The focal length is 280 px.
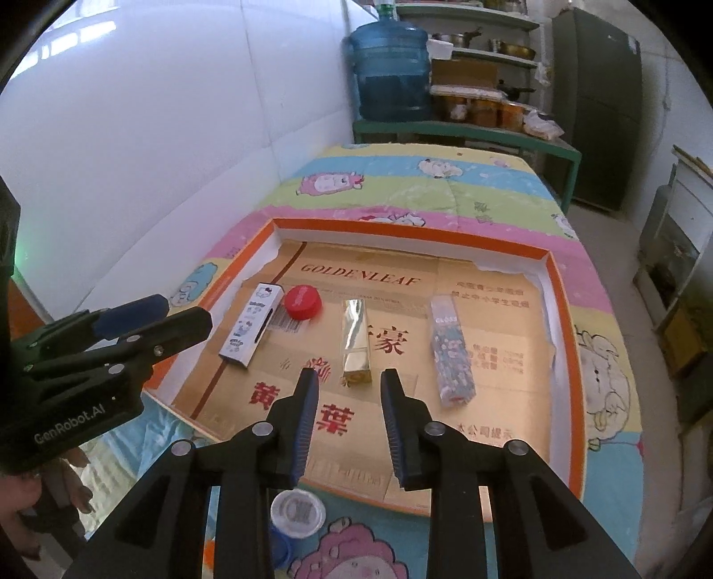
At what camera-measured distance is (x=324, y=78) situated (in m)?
0.55

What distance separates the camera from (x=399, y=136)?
839mm

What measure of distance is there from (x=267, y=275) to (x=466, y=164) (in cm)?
44.4

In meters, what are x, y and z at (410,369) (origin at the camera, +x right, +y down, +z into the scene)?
(0.041, 0.045, 0.184)

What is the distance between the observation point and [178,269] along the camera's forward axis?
0.986 feet

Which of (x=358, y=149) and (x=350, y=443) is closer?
(x=350, y=443)

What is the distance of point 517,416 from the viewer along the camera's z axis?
14.8 centimetres

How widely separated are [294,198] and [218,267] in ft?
0.58

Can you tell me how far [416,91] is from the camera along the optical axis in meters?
0.70

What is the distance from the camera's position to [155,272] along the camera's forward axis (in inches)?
10.50

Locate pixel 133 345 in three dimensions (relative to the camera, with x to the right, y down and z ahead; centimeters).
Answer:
(-9.3, 1.7, 8.9)

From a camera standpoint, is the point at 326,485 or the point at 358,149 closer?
the point at 326,485

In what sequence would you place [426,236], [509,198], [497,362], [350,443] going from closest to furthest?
[350,443]
[497,362]
[426,236]
[509,198]

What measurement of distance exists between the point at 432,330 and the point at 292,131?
20.33 inches

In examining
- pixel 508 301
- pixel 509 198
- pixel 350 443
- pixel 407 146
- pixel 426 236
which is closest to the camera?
pixel 350 443

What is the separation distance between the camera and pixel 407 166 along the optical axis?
0.46m

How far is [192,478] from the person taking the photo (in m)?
0.05

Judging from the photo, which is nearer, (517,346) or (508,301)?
(517,346)

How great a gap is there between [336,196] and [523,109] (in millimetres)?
848

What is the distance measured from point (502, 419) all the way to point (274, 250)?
27.9 cm

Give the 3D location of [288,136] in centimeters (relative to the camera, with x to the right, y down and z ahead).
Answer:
(-13.0, -34.5, 47.7)

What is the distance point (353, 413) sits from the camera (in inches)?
6.65

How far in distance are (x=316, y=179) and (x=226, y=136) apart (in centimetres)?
18.4
